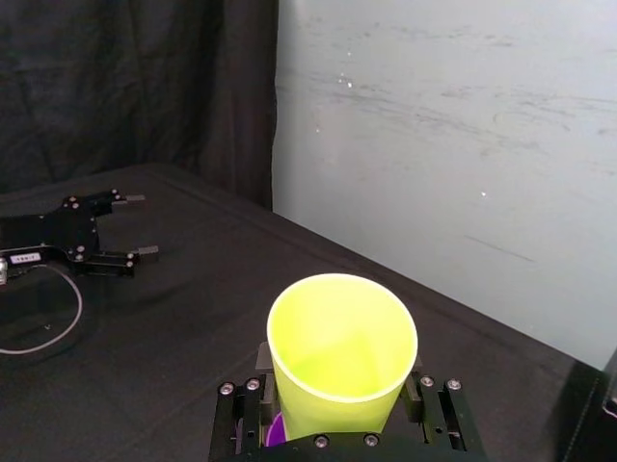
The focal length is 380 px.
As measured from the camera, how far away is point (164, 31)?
71.7 centimetres

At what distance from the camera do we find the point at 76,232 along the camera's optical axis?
35.6 cm

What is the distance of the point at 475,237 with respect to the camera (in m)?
0.70

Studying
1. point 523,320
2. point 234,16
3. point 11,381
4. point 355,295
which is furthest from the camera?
point 234,16

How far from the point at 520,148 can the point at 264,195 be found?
525 millimetres

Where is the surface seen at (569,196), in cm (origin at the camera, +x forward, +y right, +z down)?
(56.8, 38.8, -6.1)

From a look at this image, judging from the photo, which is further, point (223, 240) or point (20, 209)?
point (20, 209)

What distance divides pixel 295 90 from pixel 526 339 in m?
0.71

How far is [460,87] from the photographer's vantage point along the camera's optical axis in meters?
0.63

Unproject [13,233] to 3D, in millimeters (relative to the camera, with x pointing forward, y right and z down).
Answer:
(336, -267, -3)

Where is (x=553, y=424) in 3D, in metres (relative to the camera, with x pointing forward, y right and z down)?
(0.324, 0.208, 0.162)

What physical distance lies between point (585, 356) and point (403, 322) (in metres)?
0.65

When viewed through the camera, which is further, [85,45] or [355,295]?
[85,45]

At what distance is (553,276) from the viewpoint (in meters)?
0.62

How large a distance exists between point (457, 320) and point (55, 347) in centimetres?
42.7

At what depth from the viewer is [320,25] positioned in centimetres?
77.5

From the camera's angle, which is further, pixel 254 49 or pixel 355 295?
pixel 254 49

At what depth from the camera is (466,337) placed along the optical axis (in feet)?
1.35

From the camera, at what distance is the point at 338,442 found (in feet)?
0.39

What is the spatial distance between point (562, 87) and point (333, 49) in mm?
431

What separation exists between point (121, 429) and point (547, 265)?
63.9 cm

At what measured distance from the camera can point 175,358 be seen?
0.37 metres

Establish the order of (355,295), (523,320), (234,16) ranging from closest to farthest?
(355,295) → (523,320) → (234,16)
